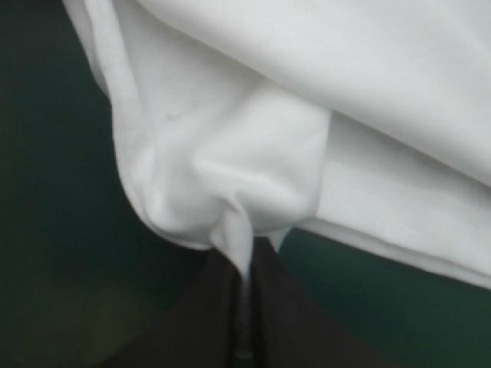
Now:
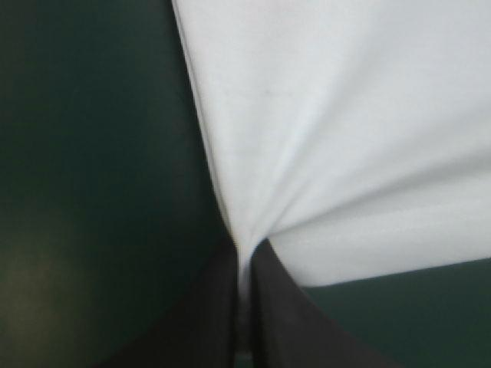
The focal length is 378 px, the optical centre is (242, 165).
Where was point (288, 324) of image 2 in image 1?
on the gripper
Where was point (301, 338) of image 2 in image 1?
on the gripper
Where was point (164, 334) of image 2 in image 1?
on the gripper
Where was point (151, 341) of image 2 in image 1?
on the gripper
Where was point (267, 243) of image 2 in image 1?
on the gripper
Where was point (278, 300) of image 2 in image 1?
on the gripper
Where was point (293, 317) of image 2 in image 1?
on the gripper
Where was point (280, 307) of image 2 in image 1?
on the gripper
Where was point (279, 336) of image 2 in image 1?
on the gripper
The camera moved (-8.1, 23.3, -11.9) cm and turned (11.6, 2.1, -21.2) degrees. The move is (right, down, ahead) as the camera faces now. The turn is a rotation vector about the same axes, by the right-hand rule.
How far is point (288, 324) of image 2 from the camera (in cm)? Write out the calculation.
Same point in image 1: it moves with the camera, so can't triangulate
Estimated depth: about 7.2 cm
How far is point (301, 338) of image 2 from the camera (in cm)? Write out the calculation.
Same point in image 1: it moves with the camera, so can't triangulate
Estimated depth: about 6.7 cm
